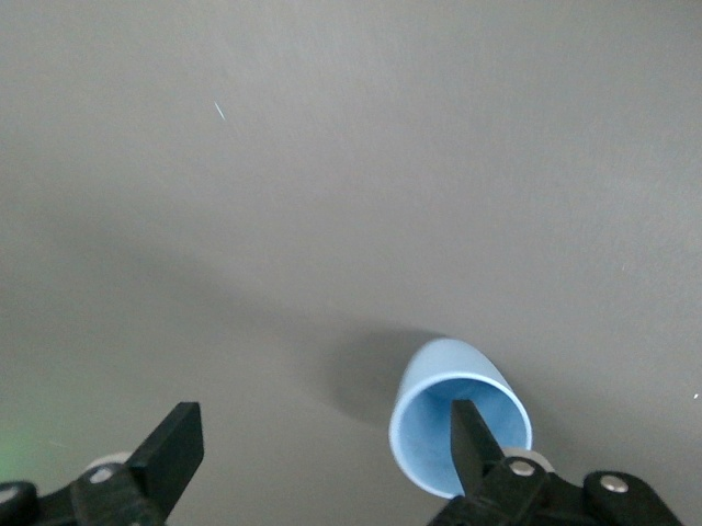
In this image, how far are the gripper's fingertips from the light blue cup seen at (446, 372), in cm? -> 10.9 cm
